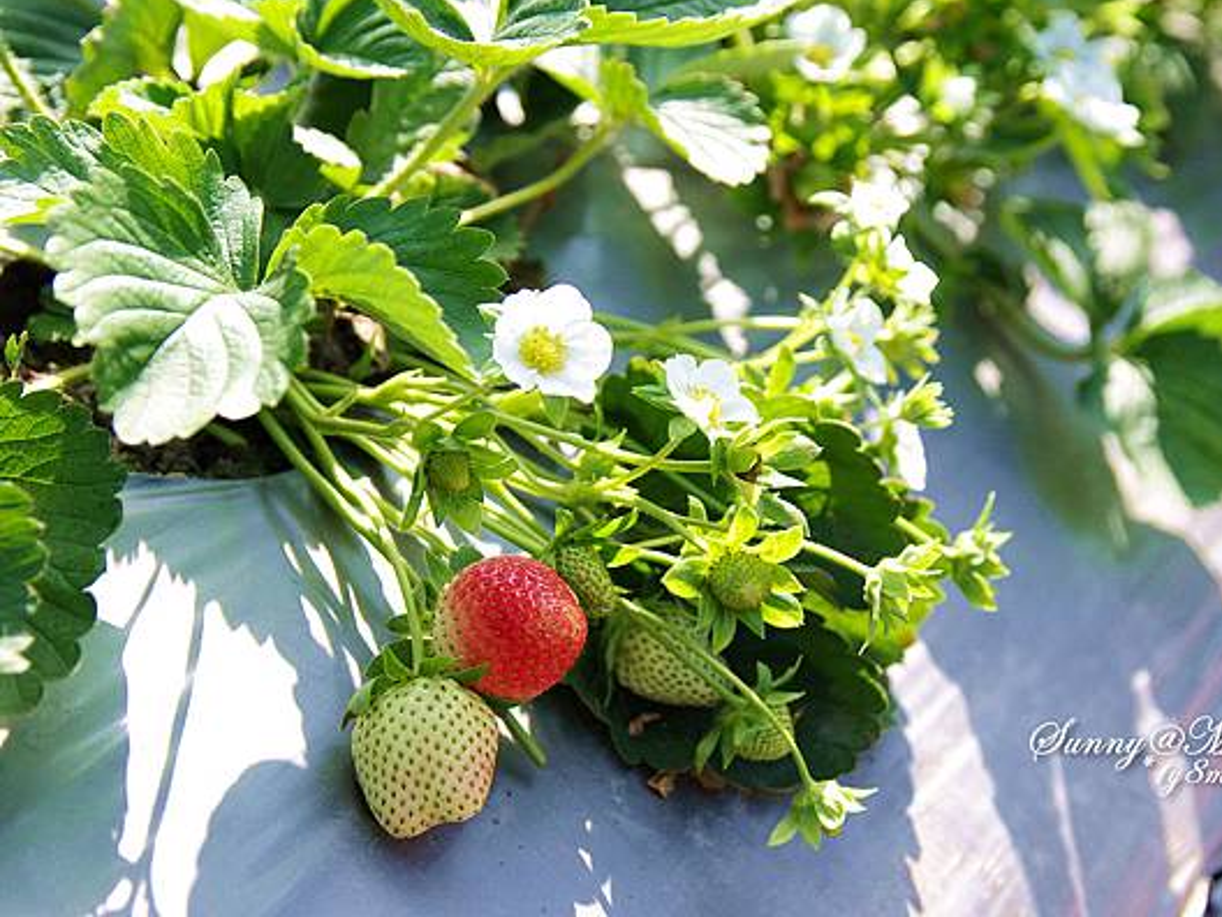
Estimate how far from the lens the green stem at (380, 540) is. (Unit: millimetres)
588 millimeters
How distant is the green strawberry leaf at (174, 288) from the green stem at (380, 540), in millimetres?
89 millimeters
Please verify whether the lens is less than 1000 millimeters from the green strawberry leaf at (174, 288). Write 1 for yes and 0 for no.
1
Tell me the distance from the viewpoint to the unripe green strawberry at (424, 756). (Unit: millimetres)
545 millimeters
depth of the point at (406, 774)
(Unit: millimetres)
546 millimeters
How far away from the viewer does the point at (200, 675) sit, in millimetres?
564 millimeters
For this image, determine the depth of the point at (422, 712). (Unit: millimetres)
548 millimeters
